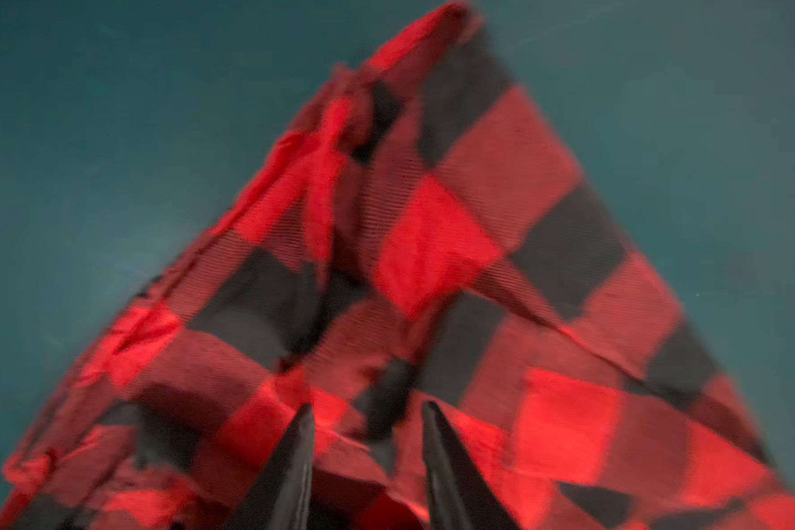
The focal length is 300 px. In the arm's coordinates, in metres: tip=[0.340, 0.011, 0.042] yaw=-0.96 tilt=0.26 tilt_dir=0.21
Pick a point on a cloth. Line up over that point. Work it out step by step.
Cloth: at (417, 263)
Going straight down, the gripper lands at: (359, 385)
Offset right in the image ≈ 0.022 m
Offset up in the image ≈ 0.043 m
Image right, in the arm's axes = (cos(yaw), sin(yaw)) = (cos(-0.96), sin(-0.96)) = (0.574, -0.819)
Image up, in the arm's axes = (-sin(yaw), cos(yaw)) = (0.819, 0.574)
Move = offset right · image right + offset up · image up = 0.022 · (0.574, -0.819) + 0.043 · (0.819, 0.574) = (0.048, 0.007) m
Goal = tip + move = (0.340, 0.011) + (0.048, 0.007) = (0.388, 0.018) m
Distance to move = √(0.048² + 0.007²) = 0.049 m
Lined up to begin with (within 0.02 m)? 0.049 ≥ 0.02, so no
